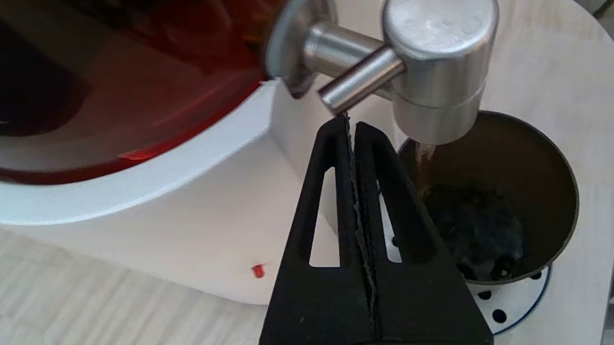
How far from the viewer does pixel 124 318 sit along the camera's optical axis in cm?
37.2

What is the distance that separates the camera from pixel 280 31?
0.424ft

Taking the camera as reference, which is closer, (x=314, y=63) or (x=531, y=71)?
(x=314, y=63)

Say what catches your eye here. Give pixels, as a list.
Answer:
- matte black tapered cup [494,200]

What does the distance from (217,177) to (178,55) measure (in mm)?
38

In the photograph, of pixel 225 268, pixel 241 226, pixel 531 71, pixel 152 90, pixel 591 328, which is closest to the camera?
pixel 152 90

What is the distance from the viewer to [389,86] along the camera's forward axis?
0.383ft

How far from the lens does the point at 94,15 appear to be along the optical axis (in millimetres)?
100

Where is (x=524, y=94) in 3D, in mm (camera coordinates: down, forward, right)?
(-67, 374, 185)

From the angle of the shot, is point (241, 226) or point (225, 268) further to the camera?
point (225, 268)

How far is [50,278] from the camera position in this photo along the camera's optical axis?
40.2 cm

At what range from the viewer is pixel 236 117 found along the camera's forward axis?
0.133 m

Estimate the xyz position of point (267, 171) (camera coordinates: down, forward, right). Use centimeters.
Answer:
(0.0, 14.8, -1.3)

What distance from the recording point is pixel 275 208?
0.175 meters

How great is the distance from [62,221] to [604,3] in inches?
56.32

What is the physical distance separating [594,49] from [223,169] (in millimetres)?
374

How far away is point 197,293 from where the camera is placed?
366 millimetres

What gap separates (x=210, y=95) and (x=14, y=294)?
15.06 inches
